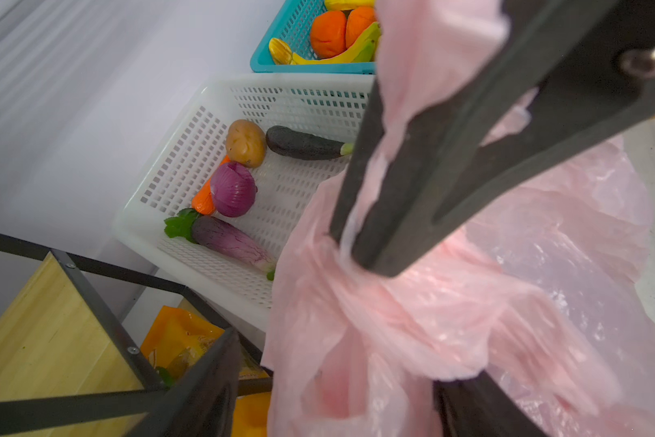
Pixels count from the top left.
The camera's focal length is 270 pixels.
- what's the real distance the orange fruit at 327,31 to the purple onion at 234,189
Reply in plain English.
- approx 11.4 inches
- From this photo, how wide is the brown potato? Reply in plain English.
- Somewhere near 2.3 inches.
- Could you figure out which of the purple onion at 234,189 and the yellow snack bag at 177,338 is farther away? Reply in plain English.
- I'd go with the purple onion.
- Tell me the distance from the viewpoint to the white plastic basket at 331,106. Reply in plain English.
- The white plastic basket at 331,106 sits about 14.2 inches away.
